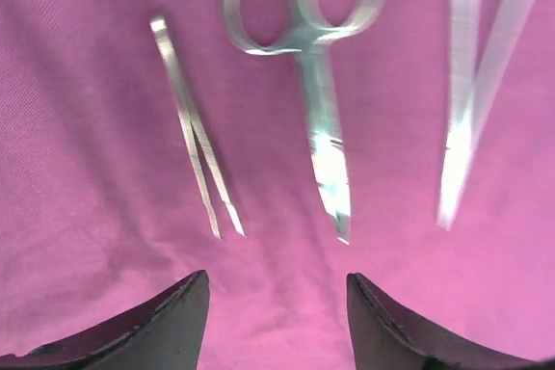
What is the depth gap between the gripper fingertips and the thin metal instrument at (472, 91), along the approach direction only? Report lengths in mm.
approx. 68 mm
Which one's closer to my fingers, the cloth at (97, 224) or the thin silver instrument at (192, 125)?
the thin silver instrument
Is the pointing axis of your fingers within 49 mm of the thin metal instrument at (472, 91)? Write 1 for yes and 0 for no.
0
